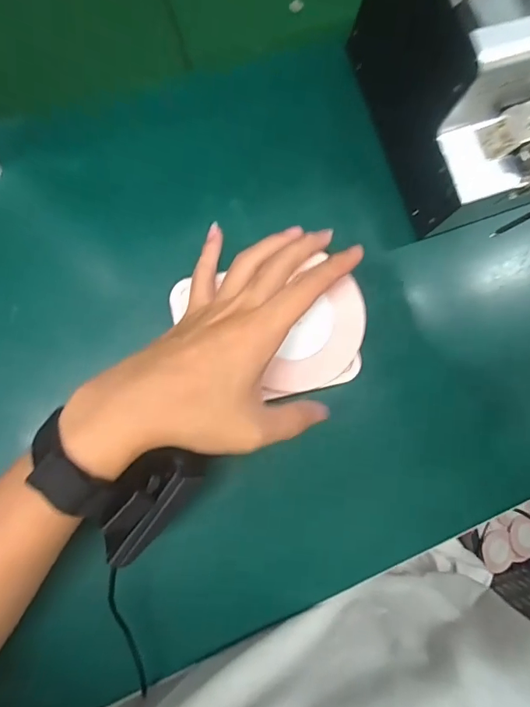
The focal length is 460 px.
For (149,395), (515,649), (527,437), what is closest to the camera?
(149,395)

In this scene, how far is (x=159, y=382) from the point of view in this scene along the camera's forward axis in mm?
262

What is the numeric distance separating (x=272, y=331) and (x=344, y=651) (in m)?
0.232

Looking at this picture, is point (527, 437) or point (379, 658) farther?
point (527, 437)

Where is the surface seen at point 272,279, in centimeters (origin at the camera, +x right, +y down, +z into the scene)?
(0.7, -4.8, 29.4)

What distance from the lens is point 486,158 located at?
1.035 feet

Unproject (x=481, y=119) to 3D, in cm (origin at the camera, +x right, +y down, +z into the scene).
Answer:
(15.6, -16.8, 31.4)

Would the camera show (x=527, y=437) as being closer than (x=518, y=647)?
No

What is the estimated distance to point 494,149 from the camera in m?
0.316

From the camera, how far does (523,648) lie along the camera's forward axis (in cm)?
29.4

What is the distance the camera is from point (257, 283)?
0.294m

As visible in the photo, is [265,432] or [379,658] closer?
[265,432]

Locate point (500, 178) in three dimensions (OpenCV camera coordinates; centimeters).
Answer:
(16.9, -12.5, 31.1)

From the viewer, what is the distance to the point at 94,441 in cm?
25.9

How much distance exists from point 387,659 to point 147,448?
0.732ft

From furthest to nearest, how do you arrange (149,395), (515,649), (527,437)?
(527,437), (515,649), (149,395)

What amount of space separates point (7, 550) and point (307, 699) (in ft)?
0.640

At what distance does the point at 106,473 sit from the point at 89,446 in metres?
0.018

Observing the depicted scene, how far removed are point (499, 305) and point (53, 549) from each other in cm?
40.6

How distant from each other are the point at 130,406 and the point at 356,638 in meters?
0.240

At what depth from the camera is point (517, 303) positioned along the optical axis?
0.404 metres

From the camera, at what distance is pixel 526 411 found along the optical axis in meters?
0.374

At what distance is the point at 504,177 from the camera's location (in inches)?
12.21
